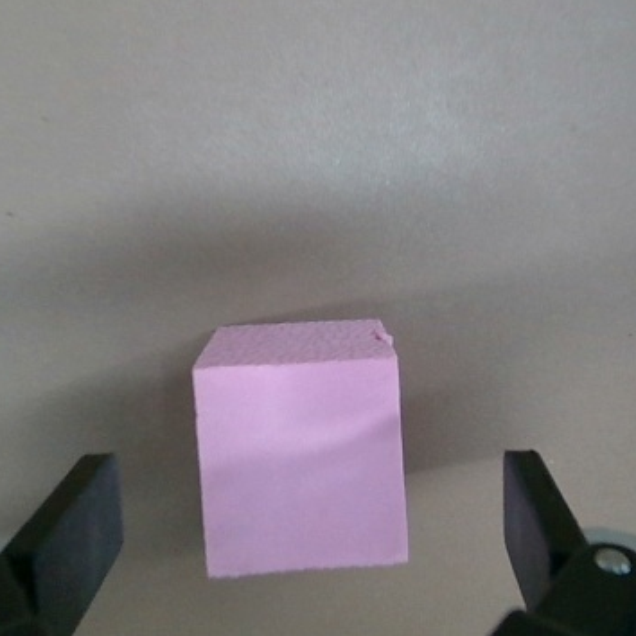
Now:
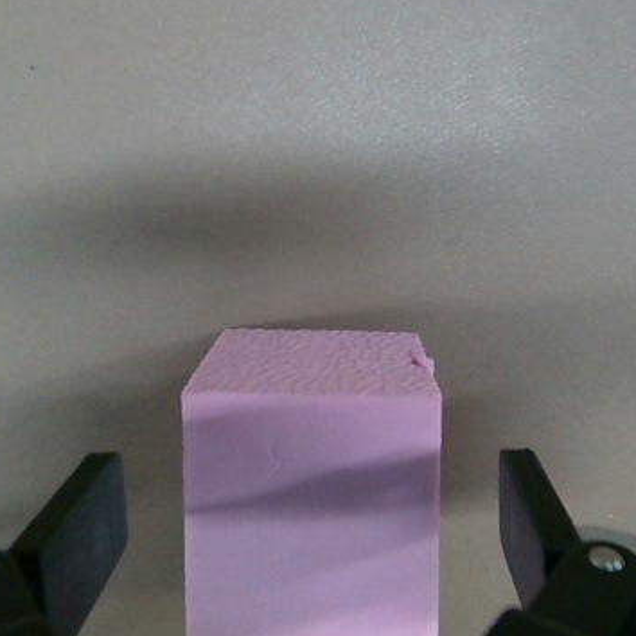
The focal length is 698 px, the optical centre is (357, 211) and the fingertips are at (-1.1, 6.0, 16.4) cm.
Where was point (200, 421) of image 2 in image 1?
[209, 389]
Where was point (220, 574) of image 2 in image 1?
[232, 513]
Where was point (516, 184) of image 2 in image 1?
[452, 190]
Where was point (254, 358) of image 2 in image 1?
[246, 344]
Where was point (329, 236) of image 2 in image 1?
[302, 244]
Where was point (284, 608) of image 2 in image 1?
[285, 538]
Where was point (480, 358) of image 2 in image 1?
[433, 335]
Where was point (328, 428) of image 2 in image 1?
[311, 387]
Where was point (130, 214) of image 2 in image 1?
[131, 237]
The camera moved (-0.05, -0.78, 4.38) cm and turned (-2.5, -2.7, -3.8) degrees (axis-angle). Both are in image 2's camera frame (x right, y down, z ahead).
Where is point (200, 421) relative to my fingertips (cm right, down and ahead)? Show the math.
Same point in image 1: (209, 389)
Lens distortion: small
Corrected for the turn = (209, 389) rotated by (2.5, 2.7, 3.8) degrees = (234, 347)
Disparity in y = 347 − 421 = -74 px
Pixels from centre = 347 − 211 = 136 px
Depth = (focal length × move down − pixels from centre × move ahead) ÷ disparity = (698 × (-0.78) − 136 × 4.38) ÷ (-74) = (-544.44 − 595.68) ÷ (-74) = -1140.12 ÷ (-74) = 15.4 cm
Right of the camera = (x − centre x) × depth ÷ focal length = (200 − 357) × 15.4 ÷ 698 = -3.5 cm
Down from the camera = (y − centre y) × depth ÷ focal length = (421 − 211) × 15.4 ÷ 698 = 4.6 cm
From the fingertips = (right, down, depth) − fingertips = (-3.5, 4.6, 15.4) − (-1.1, 6.0, 16.4) = (-2.4, -1.4, -1.0) cm
Between the fingers? maybe
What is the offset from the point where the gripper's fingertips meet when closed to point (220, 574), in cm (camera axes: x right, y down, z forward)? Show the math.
Same point in image 1: (232, 513)
Lens distortion: small
Corrected for the turn = (232, 513) rotated by (2.5, 2.7, 3.8) degrees = (249, 468)
Disparity in y = 468 − 574 = -106 px
Pixels from centre = 468 − 211 = 257 px
Depth = (focal length × move down − pixels from centre × move ahead) ÷ disparity = (698 × (-0.78) − 257 × 4.38) ÷ (-106) = (-544.44 − 1125.66) ÷ (-106) = -1670.1 ÷ (-106) = 15.8 cm
Right of the camera = (x − centre x) × depth ÷ focal length = (220 − 357) × 15.8 ÷ 698 = -3.1 cm
Down from the camera = (y − centre y) × depth ÷ focal length = (574 − 211) × 15.8 ÷ 698 = 8.2 cm
From the fingertips = (right, down, depth) − fingertips = (-3.1, 8.2, 15.8) − (-1.1, 6.0, 16.4) = (-2.0, 2.2, -0.6) cm
Between the fingers? no
